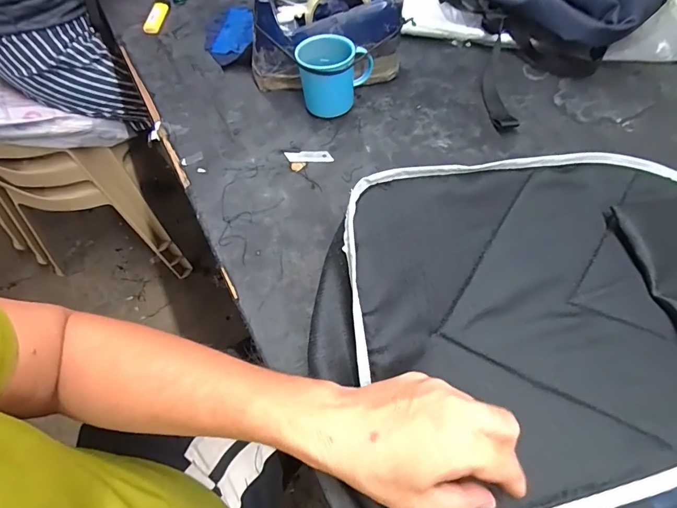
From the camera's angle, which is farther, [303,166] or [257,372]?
[303,166]

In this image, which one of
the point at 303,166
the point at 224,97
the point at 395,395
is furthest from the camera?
the point at 224,97

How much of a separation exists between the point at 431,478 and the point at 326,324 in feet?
0.469

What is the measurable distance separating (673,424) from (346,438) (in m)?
0.273

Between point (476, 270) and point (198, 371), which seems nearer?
point (198, 371)

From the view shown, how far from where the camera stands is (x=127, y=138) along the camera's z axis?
3.103 ft

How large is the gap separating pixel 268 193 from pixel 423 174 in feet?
0.675

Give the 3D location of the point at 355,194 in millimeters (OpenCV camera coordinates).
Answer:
(15, -53, 367)

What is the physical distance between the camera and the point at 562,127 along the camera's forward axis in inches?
22.77

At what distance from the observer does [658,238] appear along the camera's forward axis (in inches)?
15.70

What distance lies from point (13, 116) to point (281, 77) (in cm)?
55.4

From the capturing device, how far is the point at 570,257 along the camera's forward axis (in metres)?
0.408

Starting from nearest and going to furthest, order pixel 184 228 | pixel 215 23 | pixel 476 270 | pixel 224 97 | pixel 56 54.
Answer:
pixel 476 270, pixel 224 97, pixel 215 23, pixel 56 54, pixel 184 228

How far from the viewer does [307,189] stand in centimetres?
51.4

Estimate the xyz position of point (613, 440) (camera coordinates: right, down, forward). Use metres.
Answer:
(0.218, 0.148, 0.326)

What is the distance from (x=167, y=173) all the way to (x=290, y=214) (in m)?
1.145

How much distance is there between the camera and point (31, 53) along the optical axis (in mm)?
730

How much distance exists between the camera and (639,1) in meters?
0.582

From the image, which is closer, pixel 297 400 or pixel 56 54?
pixel 297 400

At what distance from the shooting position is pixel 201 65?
0.628 m

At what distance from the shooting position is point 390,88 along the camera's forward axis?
60.8cm

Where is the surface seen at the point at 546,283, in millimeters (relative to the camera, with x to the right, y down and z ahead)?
(200, 28, 396)

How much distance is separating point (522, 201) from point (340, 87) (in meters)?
0.290
